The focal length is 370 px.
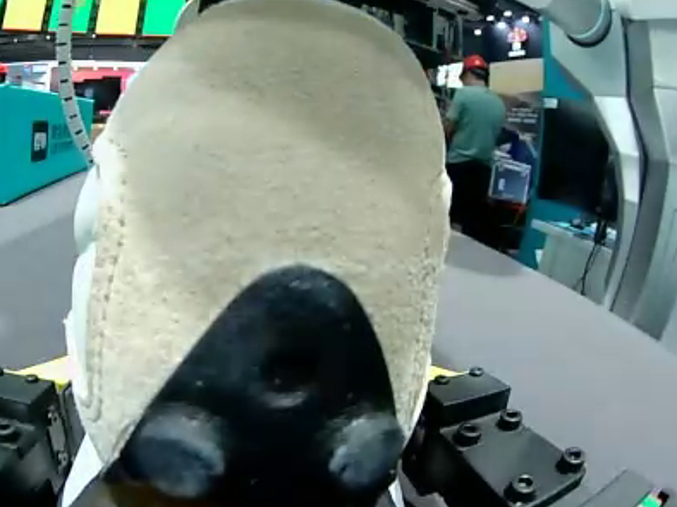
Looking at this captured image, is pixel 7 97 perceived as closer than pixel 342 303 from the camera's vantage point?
No

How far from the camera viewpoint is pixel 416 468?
0.079 meters

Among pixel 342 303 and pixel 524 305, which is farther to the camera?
pixel 524 305

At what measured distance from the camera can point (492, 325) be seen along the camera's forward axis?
0.780 feet

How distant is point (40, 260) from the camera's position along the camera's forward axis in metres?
0.190

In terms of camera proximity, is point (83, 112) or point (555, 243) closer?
point (83, 112)

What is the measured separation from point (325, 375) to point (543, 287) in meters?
0.358

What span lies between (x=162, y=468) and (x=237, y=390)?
18mm

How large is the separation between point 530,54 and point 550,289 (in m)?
4.604

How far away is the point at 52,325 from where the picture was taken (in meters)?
0.134

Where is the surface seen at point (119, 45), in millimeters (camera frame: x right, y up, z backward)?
(-2809, 2822, -3641)

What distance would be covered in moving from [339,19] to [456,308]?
230mm

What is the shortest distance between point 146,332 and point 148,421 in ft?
0.047

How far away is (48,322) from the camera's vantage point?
13.6 centimetres

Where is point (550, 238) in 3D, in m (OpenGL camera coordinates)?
(0.725, 0.035, -1.075)

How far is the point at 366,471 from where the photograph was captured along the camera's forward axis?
0.052 metres

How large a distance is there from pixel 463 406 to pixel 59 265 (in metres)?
0.247

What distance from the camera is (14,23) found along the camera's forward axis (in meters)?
2.707

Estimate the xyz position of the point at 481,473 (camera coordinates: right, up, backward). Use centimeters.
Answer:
(2.8, -3.9, -5.3)

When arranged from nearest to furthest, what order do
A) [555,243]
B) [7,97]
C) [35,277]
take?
[35,277] < [7,97] < [555,243]

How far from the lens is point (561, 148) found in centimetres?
106.1

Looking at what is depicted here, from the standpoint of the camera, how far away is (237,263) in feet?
0.170

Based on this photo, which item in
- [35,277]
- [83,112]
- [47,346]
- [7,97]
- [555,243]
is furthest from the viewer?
[555,243]
